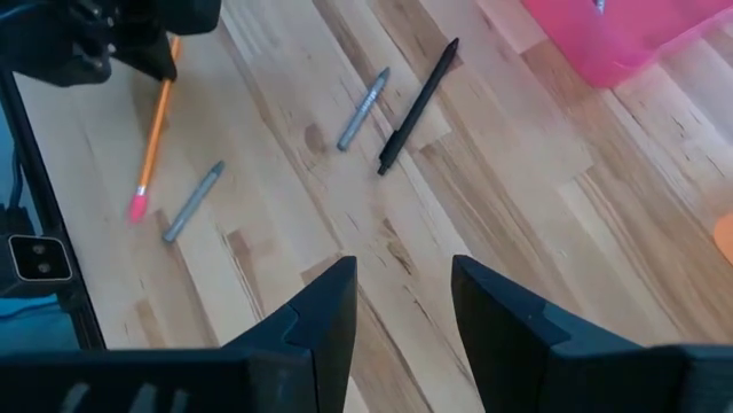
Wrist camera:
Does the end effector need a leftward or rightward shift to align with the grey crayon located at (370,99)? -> left
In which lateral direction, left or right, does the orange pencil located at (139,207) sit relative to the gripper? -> left
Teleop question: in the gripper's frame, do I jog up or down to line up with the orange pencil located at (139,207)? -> down
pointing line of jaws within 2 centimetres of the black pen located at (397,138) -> yes
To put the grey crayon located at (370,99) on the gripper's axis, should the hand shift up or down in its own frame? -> up
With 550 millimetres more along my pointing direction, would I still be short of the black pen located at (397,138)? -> no
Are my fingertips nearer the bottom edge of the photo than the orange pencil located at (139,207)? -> yes
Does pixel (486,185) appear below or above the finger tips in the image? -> above
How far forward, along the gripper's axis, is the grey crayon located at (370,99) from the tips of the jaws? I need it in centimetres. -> 25.6 centimetres
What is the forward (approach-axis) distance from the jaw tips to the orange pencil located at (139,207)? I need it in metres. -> 0.230 metres
